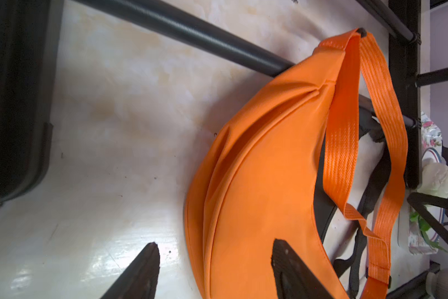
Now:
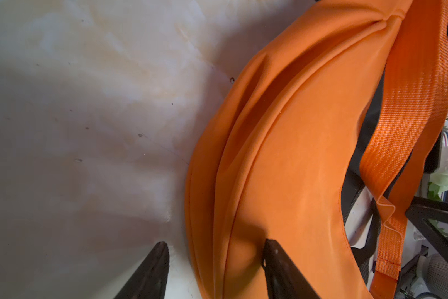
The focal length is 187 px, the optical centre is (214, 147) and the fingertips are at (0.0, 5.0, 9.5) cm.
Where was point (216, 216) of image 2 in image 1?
[204, 231]
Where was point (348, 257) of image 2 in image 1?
[326, 265]
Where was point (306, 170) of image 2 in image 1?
[267, 196]
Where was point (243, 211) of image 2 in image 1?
[219, 225]
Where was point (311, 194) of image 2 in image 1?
[277, 214]
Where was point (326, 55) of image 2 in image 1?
[272, 122]
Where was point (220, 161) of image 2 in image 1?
[206, 193]
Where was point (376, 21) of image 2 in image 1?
[310, 91]
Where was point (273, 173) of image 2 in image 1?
[240, 199]
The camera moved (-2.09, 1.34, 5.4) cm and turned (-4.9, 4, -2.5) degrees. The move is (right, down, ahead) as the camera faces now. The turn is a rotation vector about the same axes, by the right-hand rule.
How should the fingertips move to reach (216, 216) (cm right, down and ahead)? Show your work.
Same point in image 1: (204, 231)
Lens distortion: small
With the camera's turn undone = (204, 231) rotated by (4.9, -4, 2.5) degrees = (188, 212)
Shift in x = 188 - 216 = -28 px
Pixels from centre = 188 - 214 = -26 px
Depth = (focal length * move right - pixels from centre * move ahead) / shift = (187 * (-2.09) - (-26) * 5.4) / (-28) = (-390.83 - (-140.4)) / (-28) = -250.43 / (-28) = 8.9 cm
Right of the camera ≈ 0.1 cm
Down from the camera ≈ 3.1 cm
From the fingertips = (right, down, depth) - fingertips = (0.1, 3.1, 8.9) - (0.0, 5.0, 9.5) = (0.1, -1.9, -0.6) cm
If I closed now, would that point be between the fingertips? no
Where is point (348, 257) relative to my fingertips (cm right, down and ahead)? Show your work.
Same point in image 1: (326, 265)
Lens distortion: small
With the camera's turn undone = (326, 265) rotated by (4.9, -4, 2.5) degrees = (300, 244)
Shift in x = 300 - 348 = -48 px
Pixels from centre = 300 - 214 = 86 px
Depth = (focal length * move right - pixels from centre * move ahead) / shift = (187 * (-2.09) - 86 * 5.4) / (-48) = (-390.83 - 464.4) / (-48) = -855.23 / (-48) = 17.8 cm
Right of the camera ≈ 12.8 cm
Down from the camera ≈ 9.8 cm
From the fingertips = (right, down, depth) - fingertips = (12.8, 9.8, 17.8) - (0.0, 5.0, 9.5) = (12.8, 4.8, 8.3) cm
If I closed now, would that point be between the fingertips? no
